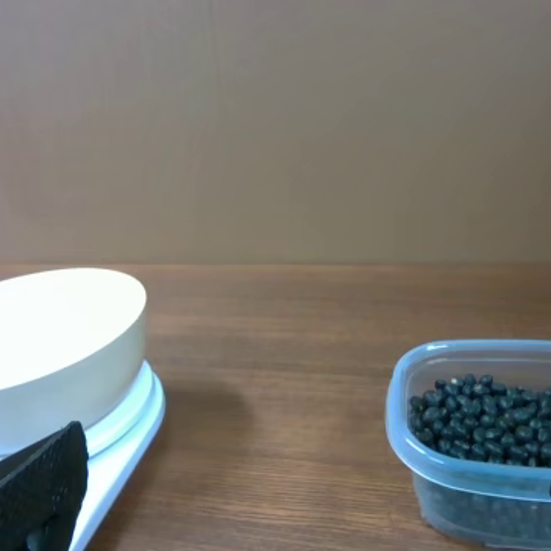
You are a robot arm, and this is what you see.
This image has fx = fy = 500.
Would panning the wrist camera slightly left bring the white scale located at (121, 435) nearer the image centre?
yes
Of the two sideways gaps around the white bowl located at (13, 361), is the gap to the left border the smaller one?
yes
